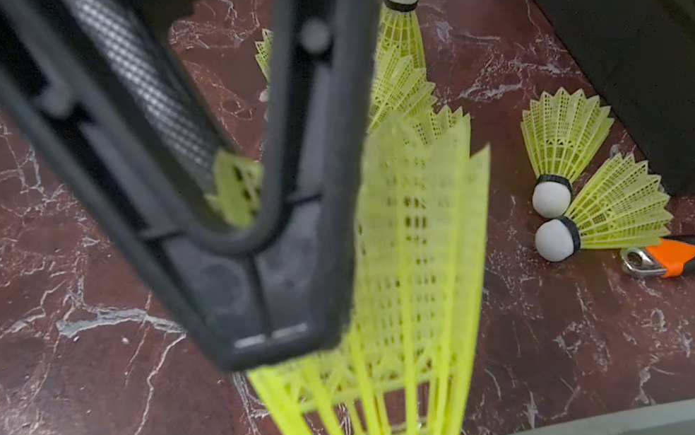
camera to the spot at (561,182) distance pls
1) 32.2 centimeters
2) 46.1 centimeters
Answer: 1
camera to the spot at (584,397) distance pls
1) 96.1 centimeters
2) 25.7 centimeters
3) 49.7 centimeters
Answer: 2
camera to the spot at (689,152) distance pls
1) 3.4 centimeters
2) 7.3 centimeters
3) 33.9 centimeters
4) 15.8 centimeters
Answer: 3
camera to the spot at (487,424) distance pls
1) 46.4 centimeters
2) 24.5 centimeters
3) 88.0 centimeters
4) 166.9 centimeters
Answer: 2
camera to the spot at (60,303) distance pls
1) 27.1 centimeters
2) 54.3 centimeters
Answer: 1
